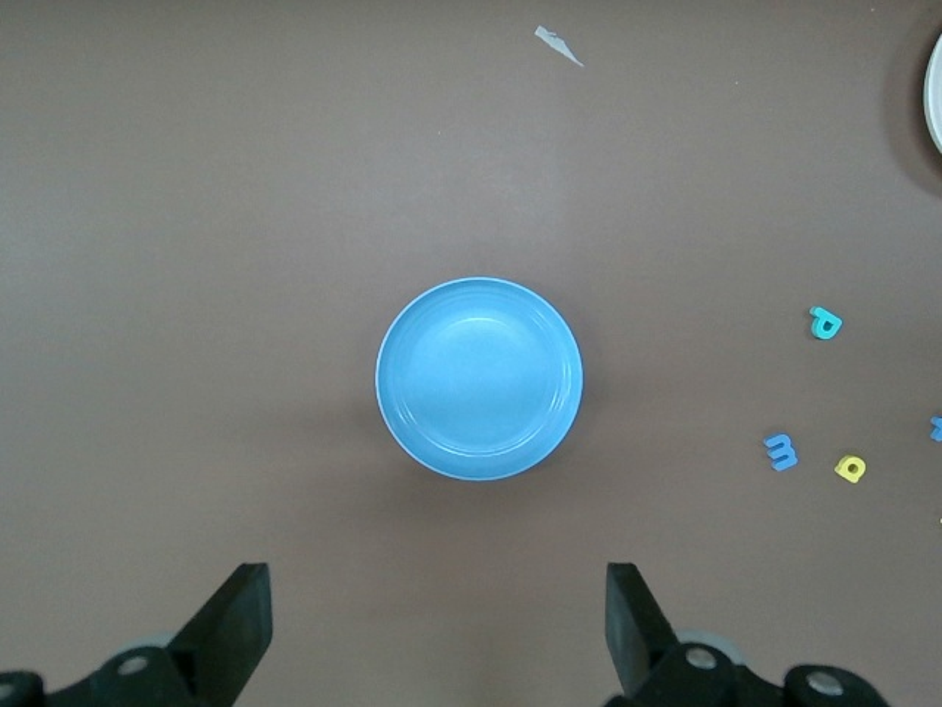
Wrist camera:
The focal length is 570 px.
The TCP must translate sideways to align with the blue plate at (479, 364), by 1.3 centimetres to the right.
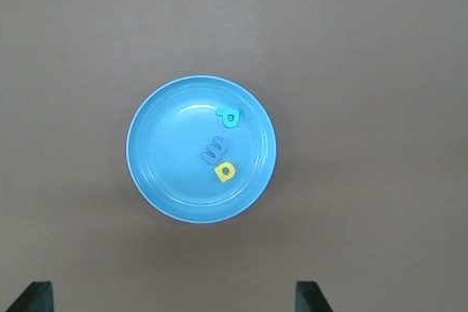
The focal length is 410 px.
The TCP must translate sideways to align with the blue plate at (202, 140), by 1.0 centimetres to the right.
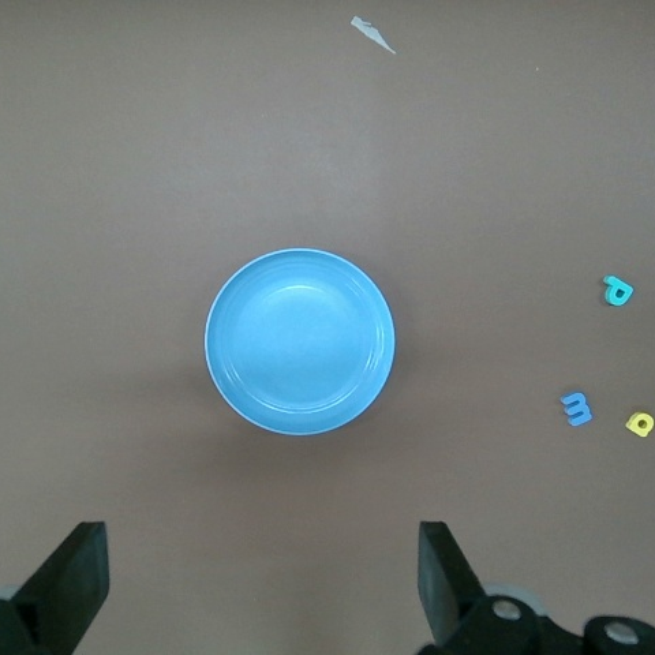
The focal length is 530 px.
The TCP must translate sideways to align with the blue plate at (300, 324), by 1.3 centimetres to the right.
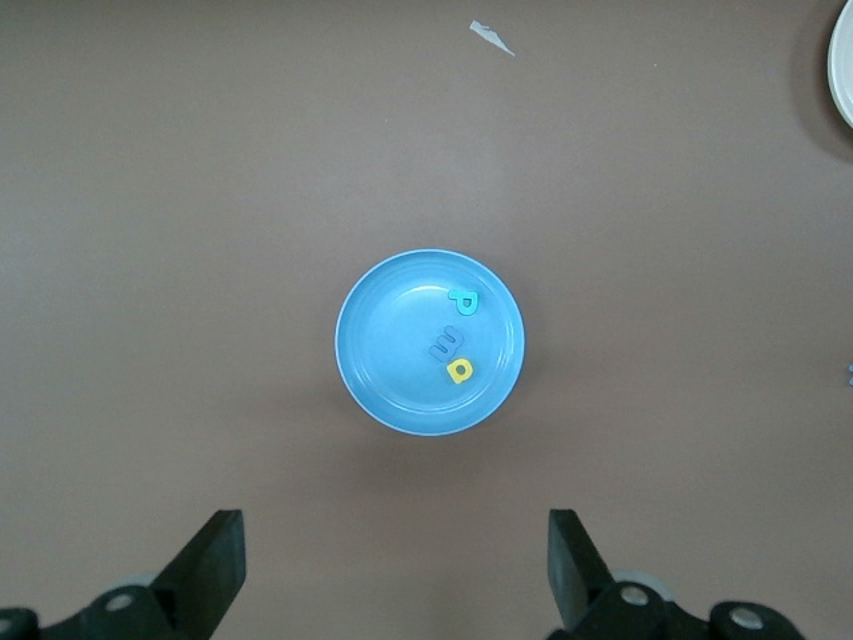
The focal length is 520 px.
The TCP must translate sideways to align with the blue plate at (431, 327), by 1.0 centimetres to the right.
